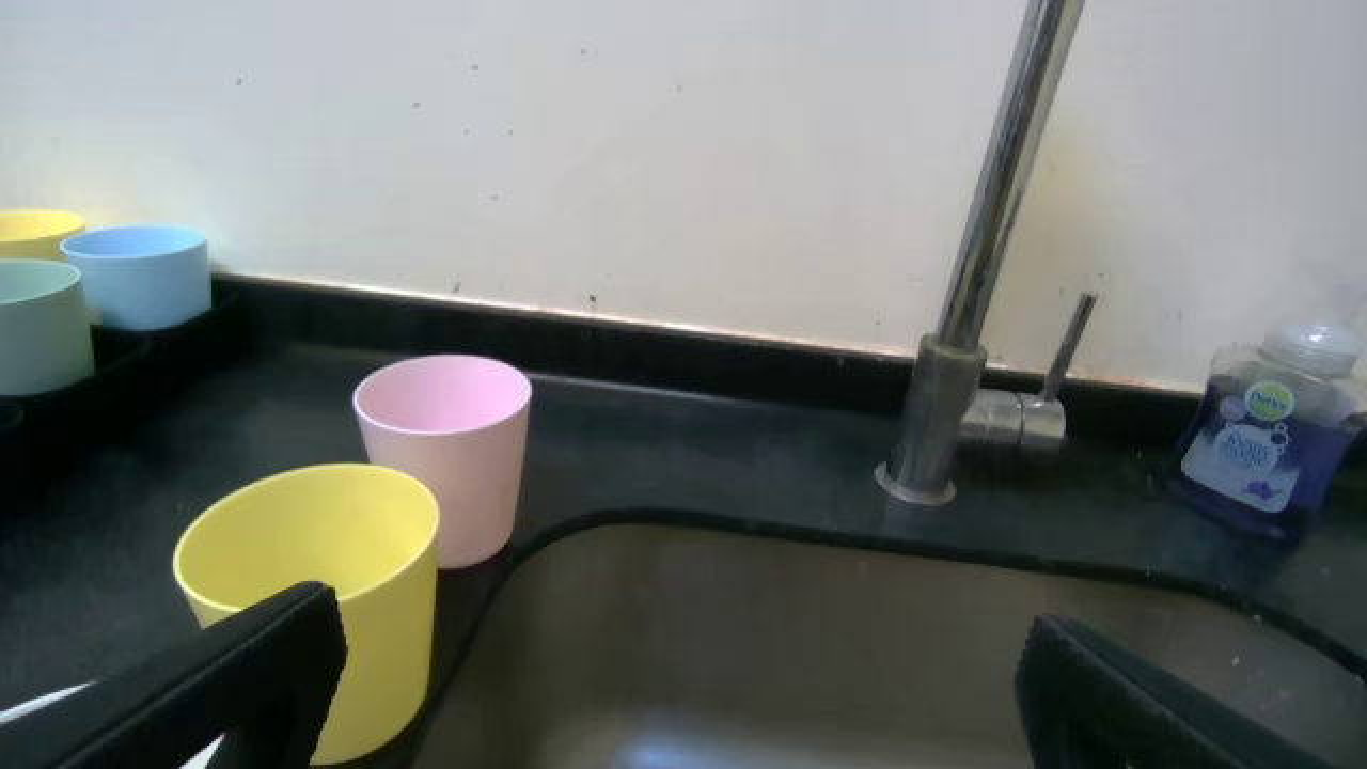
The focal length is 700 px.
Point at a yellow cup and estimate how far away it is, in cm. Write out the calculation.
Position in the image: (330, 524)
Edge pixels: (254, 484), (424, 690)
Size in pixels = √((424 − 254)² + (690 − 484)²) = 267 px
Real size ≈ 9.8 cm
Depth = focal length × real size / size in pixels = 700 × 9.8 / 267 = 25.7 cm
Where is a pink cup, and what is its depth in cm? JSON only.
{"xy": [443, 404], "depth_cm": 36.5}
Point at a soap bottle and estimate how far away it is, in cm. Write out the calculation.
Position in the image: (1278, 424)
Edge pixels: (1235, 527), (1316, 324)
Size in pixels = √((1316 − 1235)² + (527 − 324)²) = 219 px
Real size ≈ 14.1 cm
Depth = focal length × real size / size in pixels = 700 × 14.1 / 219 = 45.1 cm
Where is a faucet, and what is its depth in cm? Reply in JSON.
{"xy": [951, 413], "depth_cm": 41.6}
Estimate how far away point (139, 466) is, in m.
0.394
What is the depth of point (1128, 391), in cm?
52.6
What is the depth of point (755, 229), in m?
0.507
